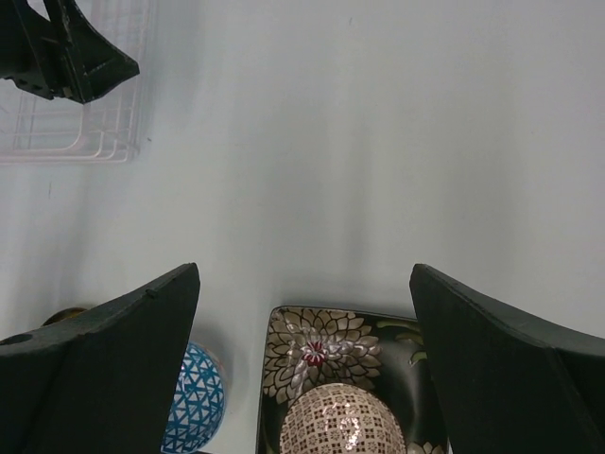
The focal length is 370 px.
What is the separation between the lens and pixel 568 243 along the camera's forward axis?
0.36m

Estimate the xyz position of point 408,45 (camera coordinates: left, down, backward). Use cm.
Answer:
(-11.8, -21.0, -42.7)

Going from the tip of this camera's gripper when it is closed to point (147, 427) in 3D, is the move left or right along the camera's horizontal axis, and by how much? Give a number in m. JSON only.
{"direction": "left", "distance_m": 0.044}

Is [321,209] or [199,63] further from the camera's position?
[199,63]

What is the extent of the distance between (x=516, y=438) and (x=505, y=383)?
0.036 feet

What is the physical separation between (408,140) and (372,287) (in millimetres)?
168

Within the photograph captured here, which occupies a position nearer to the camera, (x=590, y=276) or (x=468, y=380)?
(x=468, y=380)

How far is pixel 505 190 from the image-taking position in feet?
1.25

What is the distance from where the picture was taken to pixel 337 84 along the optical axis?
0.44 meters

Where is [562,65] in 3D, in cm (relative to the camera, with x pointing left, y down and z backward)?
(-27.0, -16.9, -38.5)

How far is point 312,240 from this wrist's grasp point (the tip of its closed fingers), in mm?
274

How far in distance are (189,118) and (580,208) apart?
462mm

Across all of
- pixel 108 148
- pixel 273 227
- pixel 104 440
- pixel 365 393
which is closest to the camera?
pixel 104 440

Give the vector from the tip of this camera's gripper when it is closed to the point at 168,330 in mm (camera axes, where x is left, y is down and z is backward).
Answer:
(43, 17, 32)

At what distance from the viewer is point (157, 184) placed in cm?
48.1

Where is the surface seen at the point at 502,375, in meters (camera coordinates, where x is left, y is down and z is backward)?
(-0.043, 0.033, -0.081)

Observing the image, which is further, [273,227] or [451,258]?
[273,227]

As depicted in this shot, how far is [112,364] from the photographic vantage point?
85 mm

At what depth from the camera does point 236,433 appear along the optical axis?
41.9cm

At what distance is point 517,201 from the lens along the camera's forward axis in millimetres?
378

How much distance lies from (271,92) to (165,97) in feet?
0.50

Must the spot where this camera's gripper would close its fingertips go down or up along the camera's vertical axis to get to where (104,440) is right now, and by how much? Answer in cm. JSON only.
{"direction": "down", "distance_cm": 3.2}

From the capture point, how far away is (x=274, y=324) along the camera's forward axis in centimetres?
39.5

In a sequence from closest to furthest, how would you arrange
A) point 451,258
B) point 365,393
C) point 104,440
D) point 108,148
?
point 104,440 < point 365,393 < point 451,258 < point 108,148

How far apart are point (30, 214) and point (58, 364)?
58.4cm

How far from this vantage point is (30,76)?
308 millimetres

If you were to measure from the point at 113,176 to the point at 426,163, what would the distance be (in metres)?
0.41
